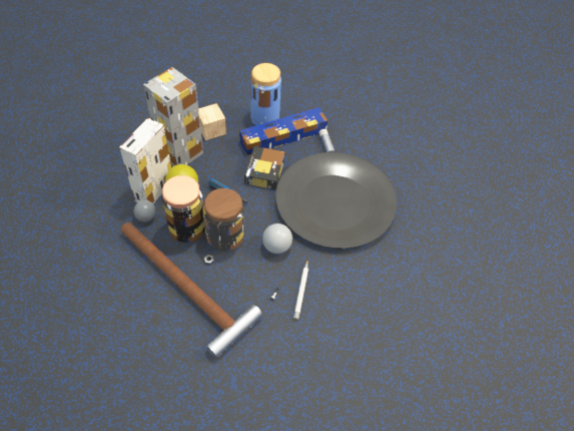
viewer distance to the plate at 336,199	117 cm
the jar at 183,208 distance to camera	101 cm
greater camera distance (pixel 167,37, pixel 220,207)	pixel 167,37
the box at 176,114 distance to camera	109 cm
